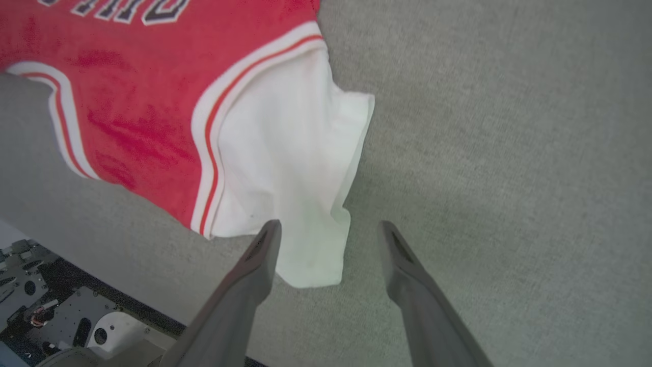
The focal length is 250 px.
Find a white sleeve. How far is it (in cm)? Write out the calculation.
Pixel: (295, 125)
Edges: (219, 151), (354, 176)
Span in pixels = sqrt((354 - 219)^2 + (176 - 151)^2) = 137 px
Real span ≈ 8.3 cm
Depth = focal length * real span / span in pixels = 250 * 8.3 / 137 = 15.1 cm
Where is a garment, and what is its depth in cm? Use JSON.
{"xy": [205, 116], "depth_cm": 14.9}
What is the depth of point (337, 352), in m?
0.167
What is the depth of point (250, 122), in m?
0.145
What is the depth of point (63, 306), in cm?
39.2
